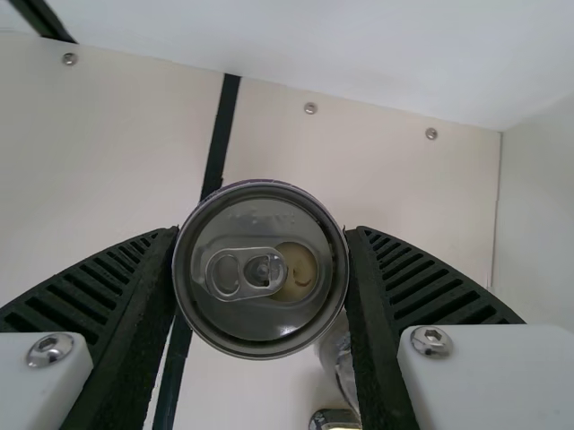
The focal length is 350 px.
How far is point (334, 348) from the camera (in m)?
0.26
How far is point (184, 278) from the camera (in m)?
0.10
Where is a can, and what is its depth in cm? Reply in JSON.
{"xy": [309, 313], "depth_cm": 10.7}
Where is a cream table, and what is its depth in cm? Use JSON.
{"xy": [99, 144], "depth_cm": 35.2}
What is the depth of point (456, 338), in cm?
6.4
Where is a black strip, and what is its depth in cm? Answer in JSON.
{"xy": [220, 144], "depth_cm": 36.6}
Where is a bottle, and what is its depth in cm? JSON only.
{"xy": [334, 356], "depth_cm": 25.2}
